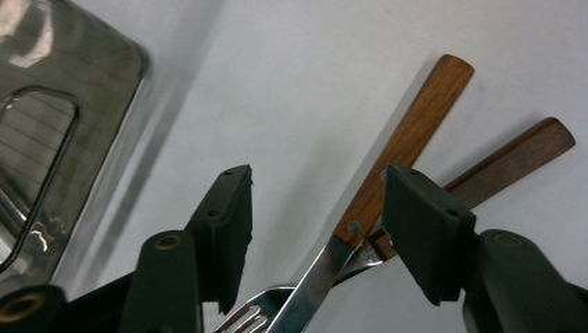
[request] how far is the point at (x=178, y=190) from the point at (x=63, y=53) in real life
[reply] 7.6 cm
[request] Range to the point at (x=465, y=22)?
[reply] 14.1 cm
[request] Depth-wise, which is further back, the point at (x=391, y=82) or the point at (x=63, y=53)?
[reply] the point at (x=391, y=82)
[request] Say the depth of the point at (x=178, y=190).
[reply] 15.7 cm
[request] Guess how far the point at (x=481, y=212) is from the lens.
[reply] 14.3 cm
[request] what is distance of the point at (x=355, y=113) to the camera
[reply] 14.7 cm
